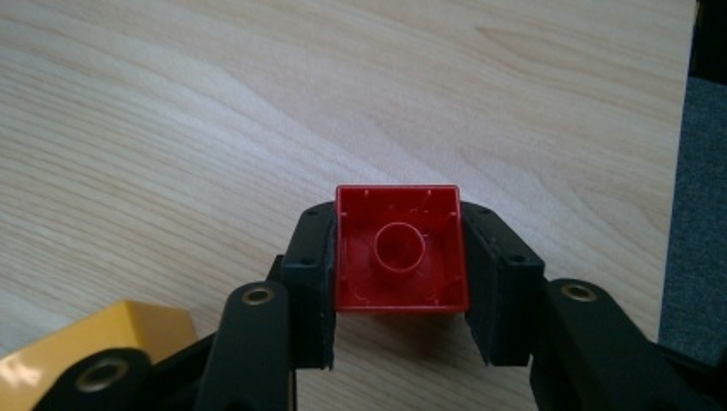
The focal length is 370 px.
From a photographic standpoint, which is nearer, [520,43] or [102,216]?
[102,216]

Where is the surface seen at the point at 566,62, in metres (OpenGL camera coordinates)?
(0.079, 0.056, -0.142)

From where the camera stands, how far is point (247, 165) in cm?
12.6

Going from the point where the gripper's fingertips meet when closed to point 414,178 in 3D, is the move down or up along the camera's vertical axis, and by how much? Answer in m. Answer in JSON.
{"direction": "up", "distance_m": 0.018}

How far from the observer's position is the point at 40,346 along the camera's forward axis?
7.7 centimetres

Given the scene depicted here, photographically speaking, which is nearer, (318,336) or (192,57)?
(318,336)

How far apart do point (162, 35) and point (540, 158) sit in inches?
5.90

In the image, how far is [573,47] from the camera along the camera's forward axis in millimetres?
144

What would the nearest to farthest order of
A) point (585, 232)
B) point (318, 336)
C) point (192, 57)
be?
point (318, 336)
point (585, 232)
point (192, 57)

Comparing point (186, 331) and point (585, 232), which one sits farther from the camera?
point (585, 232)

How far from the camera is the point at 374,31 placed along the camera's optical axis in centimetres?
14.6

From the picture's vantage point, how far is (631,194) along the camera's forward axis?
0.124 m

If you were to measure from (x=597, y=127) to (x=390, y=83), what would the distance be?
3.00 inches

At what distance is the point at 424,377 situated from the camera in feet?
0.344

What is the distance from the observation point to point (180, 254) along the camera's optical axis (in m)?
0.116

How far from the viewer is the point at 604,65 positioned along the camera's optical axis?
141 mm

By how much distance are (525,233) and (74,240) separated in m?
0.144

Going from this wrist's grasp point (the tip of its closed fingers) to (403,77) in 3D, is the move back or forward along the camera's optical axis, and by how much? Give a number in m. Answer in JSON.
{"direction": "forward", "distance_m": 0.026}

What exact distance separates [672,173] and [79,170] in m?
0.202

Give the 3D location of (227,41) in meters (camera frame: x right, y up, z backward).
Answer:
(-0.052, 0.064, -0.144)

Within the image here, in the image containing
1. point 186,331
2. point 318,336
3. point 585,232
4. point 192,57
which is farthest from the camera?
point 192,57

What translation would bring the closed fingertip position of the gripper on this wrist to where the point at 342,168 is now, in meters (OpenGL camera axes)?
(-0.016, 0.021, -0.014)

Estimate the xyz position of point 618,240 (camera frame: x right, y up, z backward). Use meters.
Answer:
(0.082, -0.011, -0.118)

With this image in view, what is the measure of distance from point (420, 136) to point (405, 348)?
0.230 ft

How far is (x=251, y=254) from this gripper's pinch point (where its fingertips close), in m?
0.044

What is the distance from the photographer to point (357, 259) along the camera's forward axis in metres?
0.089

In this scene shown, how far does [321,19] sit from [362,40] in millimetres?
19
